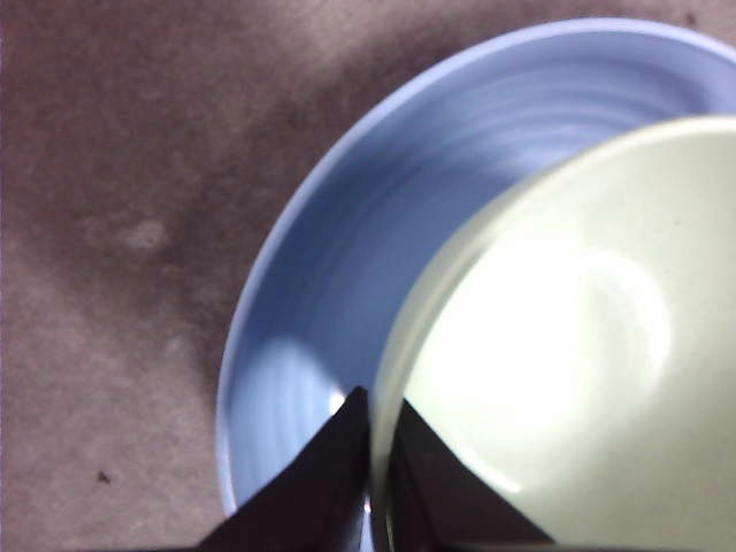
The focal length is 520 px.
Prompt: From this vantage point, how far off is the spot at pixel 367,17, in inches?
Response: About 5.6 in.

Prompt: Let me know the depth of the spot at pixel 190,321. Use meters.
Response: It's about 0.145 m away.

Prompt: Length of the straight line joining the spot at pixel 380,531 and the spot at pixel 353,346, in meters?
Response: Close to 0.061 m.

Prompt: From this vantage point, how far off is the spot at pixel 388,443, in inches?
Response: Roughly 3.8 in.

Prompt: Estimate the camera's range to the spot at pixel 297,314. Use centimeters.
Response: The camera is 14.5 cm from the spot at pixel 297,314.

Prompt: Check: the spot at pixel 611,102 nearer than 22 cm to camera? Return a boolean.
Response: True

